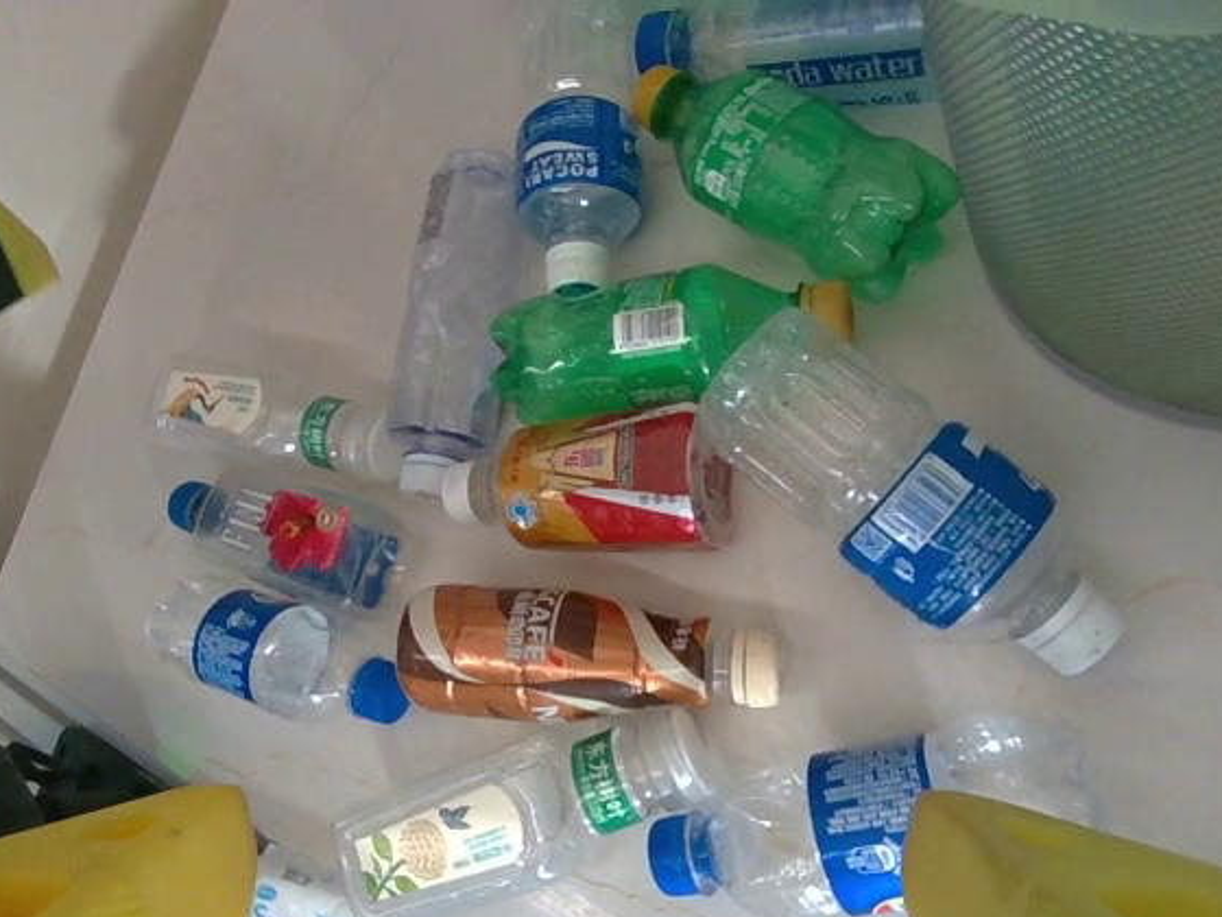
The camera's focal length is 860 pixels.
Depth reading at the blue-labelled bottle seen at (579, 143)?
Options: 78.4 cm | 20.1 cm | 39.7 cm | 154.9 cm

39.7 cm

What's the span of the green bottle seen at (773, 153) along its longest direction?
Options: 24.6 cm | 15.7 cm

15.7 cm

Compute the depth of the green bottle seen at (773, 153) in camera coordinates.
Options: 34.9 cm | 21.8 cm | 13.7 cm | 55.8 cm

34.9 cm

